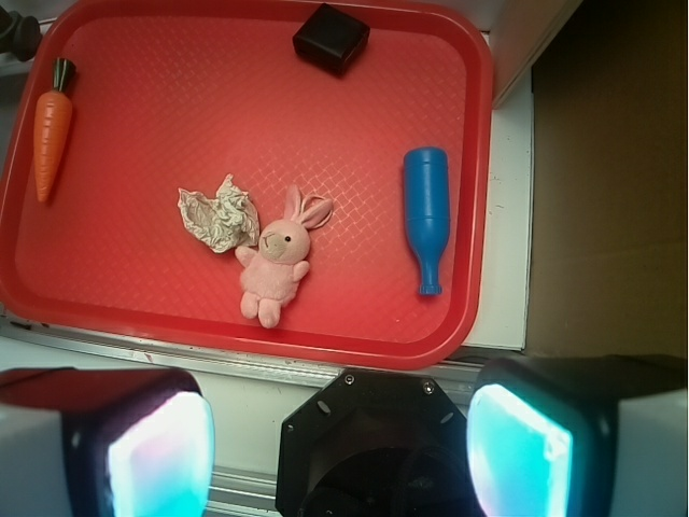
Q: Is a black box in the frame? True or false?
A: true
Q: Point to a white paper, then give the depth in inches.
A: x=220, y=213, 10 inches
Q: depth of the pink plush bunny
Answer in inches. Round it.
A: From the viewpoint of this photo, the pink plush bunny is 10 inches away.
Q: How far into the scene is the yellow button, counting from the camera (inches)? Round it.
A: I can't see the yellow button here.
